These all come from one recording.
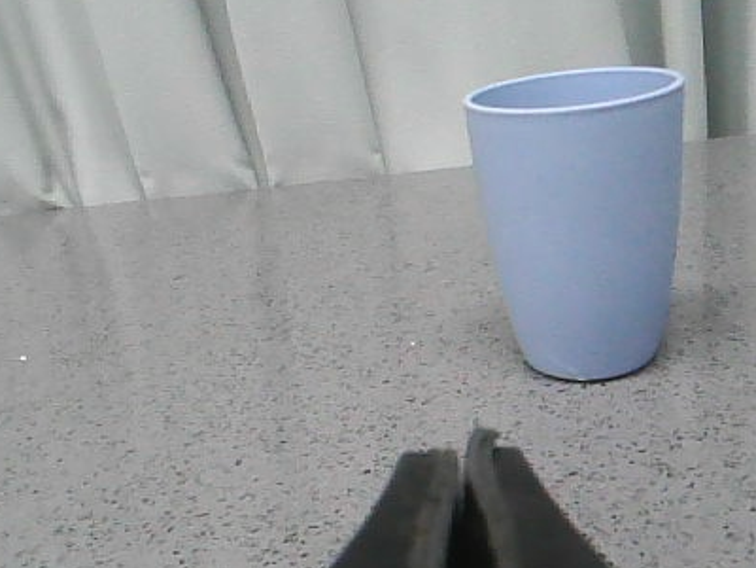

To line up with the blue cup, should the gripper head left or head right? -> right
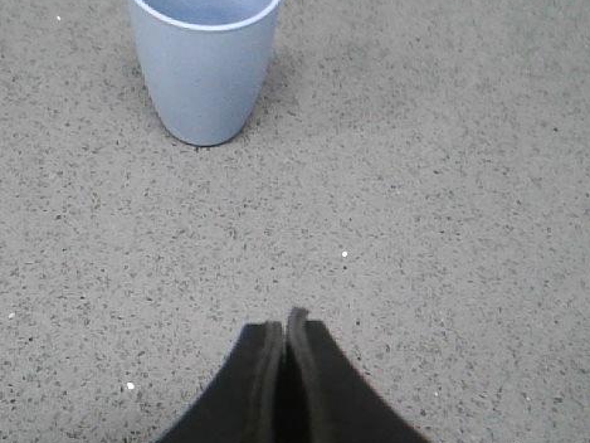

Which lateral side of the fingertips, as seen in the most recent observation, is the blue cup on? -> left
